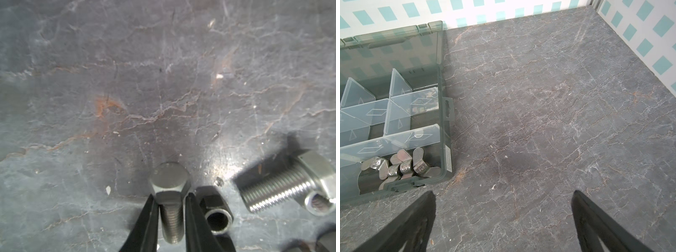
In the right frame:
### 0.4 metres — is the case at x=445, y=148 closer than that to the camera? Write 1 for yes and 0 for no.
1

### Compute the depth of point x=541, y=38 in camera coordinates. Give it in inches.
14.1 inches

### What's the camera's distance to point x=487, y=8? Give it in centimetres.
39.8 centimetres

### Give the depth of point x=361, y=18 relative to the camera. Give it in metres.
0.343 metres

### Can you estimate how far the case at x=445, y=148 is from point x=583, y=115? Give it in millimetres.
242 millimetres

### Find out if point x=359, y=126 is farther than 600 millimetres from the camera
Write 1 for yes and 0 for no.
0

